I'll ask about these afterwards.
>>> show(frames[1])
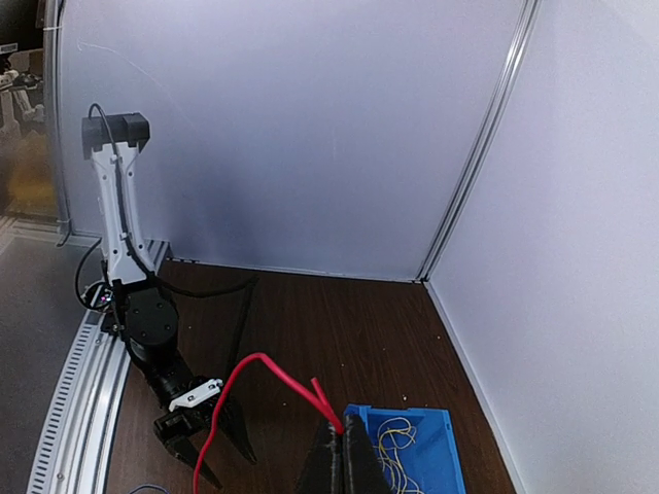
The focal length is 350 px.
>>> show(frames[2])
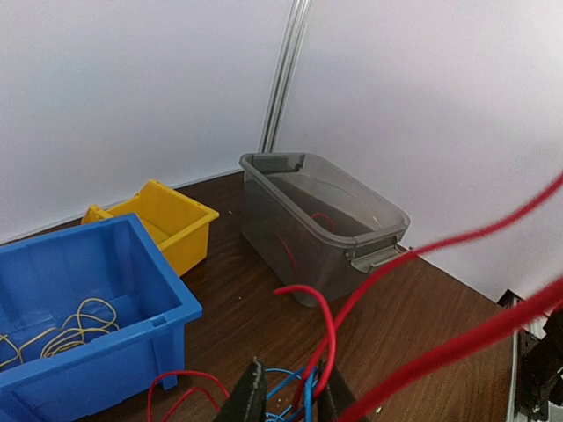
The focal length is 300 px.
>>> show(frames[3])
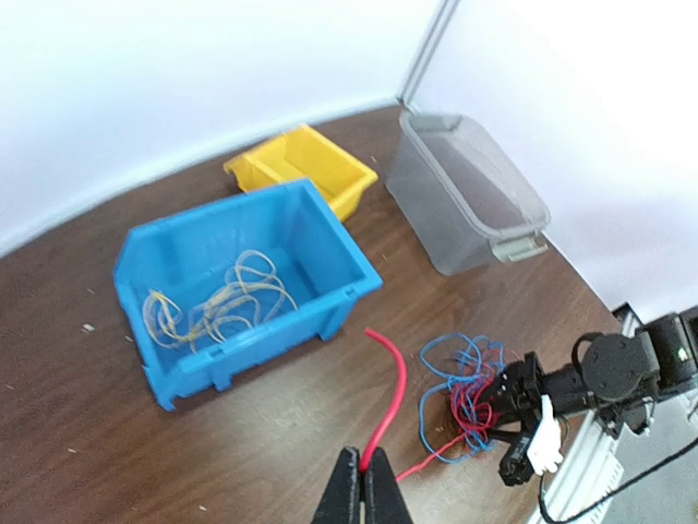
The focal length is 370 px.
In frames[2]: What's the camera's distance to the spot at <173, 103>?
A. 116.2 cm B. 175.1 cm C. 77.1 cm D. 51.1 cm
D. 51.1 cm
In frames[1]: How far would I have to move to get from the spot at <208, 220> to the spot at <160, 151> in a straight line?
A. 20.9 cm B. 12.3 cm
A. 20.9 cm
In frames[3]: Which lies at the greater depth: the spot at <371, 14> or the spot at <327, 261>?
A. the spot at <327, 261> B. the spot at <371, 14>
B. the spot at <371, 14>
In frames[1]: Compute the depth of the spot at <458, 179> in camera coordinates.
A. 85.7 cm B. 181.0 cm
A. 85.7 cm
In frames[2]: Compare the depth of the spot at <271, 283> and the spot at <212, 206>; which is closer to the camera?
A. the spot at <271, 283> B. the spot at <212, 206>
A. the spot at <271, 283>
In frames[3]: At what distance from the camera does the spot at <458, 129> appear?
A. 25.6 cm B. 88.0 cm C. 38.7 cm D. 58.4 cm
D. 58.4 cm
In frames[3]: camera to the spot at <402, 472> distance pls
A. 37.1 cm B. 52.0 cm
A. 37.1 cm
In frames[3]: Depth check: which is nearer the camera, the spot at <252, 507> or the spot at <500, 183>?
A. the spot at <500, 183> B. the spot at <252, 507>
B. the spot at <252, 507>
